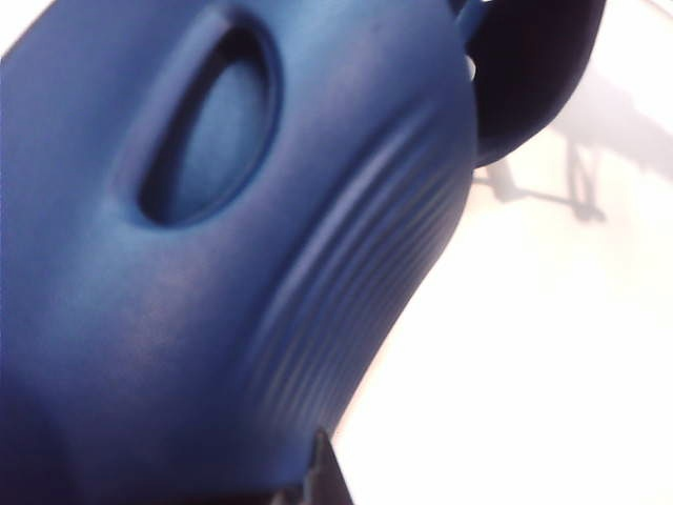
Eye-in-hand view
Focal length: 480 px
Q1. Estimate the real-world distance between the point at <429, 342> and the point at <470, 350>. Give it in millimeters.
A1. 24 millimeters

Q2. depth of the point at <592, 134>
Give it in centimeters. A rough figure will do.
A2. 32 centimeters

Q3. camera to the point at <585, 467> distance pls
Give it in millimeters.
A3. 240 millimeters

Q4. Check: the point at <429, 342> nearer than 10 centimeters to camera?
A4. no

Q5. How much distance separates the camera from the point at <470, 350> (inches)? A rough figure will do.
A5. 9 inches

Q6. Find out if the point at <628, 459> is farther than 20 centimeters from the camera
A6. yes

